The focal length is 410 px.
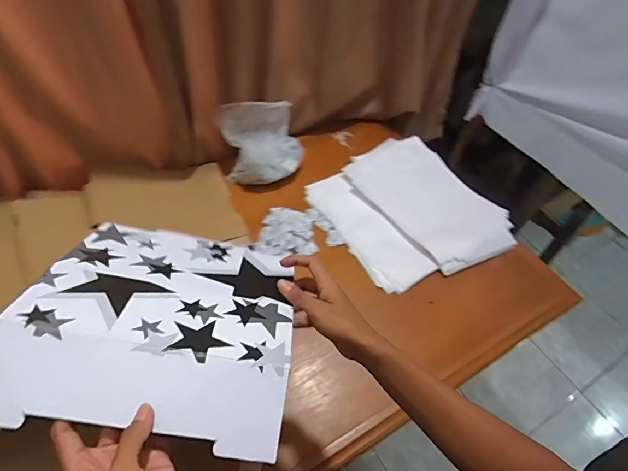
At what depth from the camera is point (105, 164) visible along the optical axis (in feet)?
3.165

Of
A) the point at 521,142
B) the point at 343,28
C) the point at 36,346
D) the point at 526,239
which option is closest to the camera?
the point at 36,346

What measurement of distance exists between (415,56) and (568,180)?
0.582 metres

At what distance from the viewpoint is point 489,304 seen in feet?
3.041

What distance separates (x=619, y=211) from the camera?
3.722 ft

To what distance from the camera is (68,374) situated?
0.373 m

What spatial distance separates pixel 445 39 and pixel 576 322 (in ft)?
4.492

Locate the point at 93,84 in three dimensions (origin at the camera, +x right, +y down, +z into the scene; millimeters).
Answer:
(-424, -290, 793)

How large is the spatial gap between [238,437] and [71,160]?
2.589ft

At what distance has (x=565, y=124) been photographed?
1.137 meters

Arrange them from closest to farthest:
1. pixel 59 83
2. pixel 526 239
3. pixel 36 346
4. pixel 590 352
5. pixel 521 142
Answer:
pixel 36 346 < pixel 59 83 < pixel 521 142 < pixel 590 352 < pixel 526 239

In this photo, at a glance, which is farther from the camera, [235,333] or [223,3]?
[223,3]

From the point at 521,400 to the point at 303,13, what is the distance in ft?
5.073

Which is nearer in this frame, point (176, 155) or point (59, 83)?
point (59, 83)

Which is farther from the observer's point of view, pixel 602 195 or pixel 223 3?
pixel 602 195

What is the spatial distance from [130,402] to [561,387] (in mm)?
1756

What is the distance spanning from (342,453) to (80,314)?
52.0 cm

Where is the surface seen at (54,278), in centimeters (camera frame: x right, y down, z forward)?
(-28.1, 4.7, 44.8)

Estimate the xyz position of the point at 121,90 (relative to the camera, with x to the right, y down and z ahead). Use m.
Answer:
(-0.386, -0.291, 0.830)

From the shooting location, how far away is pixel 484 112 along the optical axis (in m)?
1.362

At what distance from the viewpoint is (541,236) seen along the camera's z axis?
1.988 meters

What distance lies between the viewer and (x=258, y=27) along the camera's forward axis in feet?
2.976

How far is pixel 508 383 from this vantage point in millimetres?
1610
